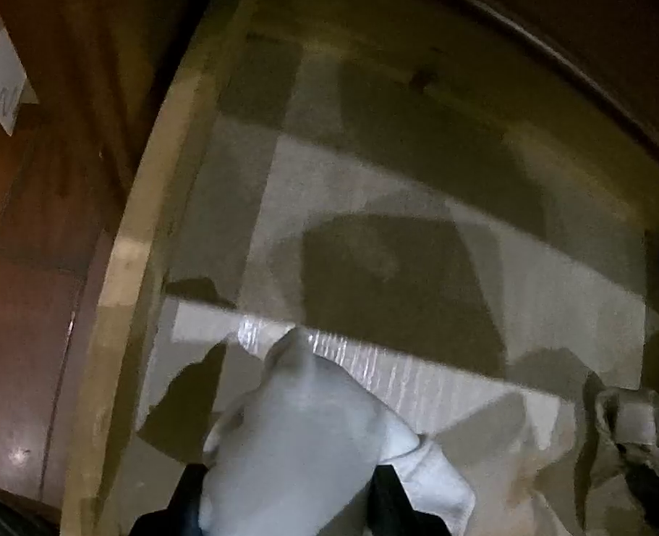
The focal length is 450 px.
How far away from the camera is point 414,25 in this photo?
0.582 ft

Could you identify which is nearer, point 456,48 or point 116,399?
point 116,399

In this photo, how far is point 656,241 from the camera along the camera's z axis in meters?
0.281

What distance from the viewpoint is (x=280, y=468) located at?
9.9 cm

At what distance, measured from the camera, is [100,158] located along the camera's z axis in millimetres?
139

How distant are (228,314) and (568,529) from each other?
0.771ft

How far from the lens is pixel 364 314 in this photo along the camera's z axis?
189mm

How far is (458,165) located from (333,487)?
174 mm

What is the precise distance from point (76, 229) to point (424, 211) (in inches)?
14.07

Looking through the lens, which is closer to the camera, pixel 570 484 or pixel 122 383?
pixel 122 383

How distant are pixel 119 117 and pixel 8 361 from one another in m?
0.370

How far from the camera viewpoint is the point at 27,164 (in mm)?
397

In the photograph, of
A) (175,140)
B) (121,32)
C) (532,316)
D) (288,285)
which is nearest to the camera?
(121,32)

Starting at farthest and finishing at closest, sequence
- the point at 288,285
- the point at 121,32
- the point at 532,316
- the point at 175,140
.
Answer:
1. the point at 532,316
2. the point at 288,285
3. the point at 175,140
4. the point at 121,32

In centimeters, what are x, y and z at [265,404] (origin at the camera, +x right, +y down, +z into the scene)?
(-1.6, 3.4, 10.8)

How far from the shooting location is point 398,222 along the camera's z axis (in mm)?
202

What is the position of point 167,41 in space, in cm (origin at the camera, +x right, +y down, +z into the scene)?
(-4.7, -7.3, 12.0)

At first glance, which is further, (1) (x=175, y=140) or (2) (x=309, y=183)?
(2) (x=309, y=183)

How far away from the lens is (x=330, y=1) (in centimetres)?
17.2

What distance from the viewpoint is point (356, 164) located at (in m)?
0.201

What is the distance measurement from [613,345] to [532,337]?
8.0cm

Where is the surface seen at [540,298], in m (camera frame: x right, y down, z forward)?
(0.115, 0.012, 0.224)

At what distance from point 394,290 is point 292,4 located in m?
0.139
